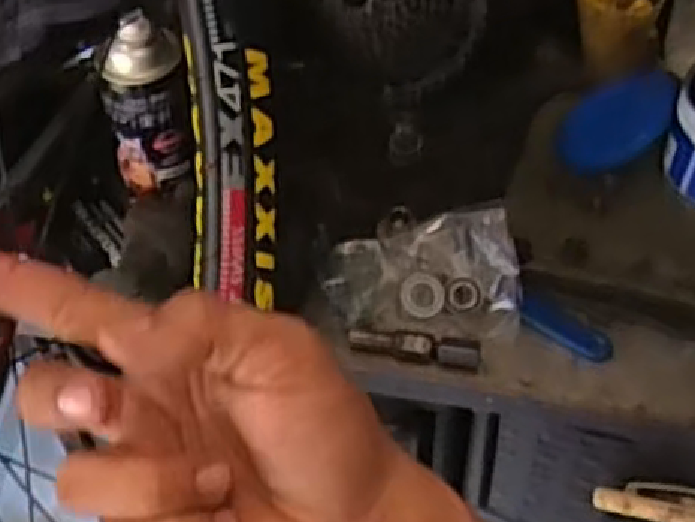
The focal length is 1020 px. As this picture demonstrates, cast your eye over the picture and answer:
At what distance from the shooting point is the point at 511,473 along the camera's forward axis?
2.793ft

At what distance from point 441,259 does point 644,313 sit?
0.497 feet

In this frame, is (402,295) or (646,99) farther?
(646,99)

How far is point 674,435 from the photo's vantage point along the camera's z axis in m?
0.717

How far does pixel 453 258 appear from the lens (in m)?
0.764

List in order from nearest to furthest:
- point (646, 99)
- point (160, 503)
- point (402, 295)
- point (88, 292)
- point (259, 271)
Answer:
1. point (160, 503)
2. point (88, 292)
3. point (259, 271)
4. point (402, 295)
5. point (646, 99)

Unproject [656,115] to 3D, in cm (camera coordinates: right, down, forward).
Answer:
(24.7, -11.6, 81.7)

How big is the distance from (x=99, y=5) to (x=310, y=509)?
23.39 inches

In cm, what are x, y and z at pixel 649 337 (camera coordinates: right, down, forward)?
(21.7, 5.4, 74.1)

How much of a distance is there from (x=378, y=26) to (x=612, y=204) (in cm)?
24.3

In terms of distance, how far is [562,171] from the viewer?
2.705ft

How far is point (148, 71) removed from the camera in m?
0.714

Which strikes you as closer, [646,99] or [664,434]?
[664,434]

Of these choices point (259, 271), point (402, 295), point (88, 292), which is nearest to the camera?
point (88, 292)

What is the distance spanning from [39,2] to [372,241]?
332 millimetres

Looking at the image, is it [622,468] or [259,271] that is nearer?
[259,271]

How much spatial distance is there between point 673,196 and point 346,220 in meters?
0.263

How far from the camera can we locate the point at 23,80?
2.551ft

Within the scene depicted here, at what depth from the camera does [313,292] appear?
2.488 ft

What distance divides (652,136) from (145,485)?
60.2 centimetres

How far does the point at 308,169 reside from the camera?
2.753 ft

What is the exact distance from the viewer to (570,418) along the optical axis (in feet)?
2.373

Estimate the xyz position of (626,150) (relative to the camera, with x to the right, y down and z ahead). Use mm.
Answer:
(220, -87, 805)
